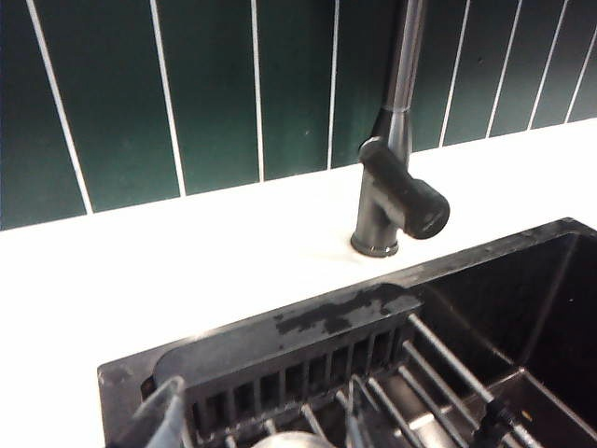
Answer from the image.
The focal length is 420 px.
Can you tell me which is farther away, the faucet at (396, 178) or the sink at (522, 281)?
The sink, it's more distant.
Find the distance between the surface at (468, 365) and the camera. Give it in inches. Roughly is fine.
It's 19 in away.
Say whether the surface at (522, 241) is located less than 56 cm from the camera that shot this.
Yes.
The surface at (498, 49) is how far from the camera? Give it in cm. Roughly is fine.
The depth is 48 cm.
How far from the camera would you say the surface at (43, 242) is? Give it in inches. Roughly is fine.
Approximately 14 in.
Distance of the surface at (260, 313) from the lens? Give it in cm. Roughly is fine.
Roughly 35 cm from the viewpoint.
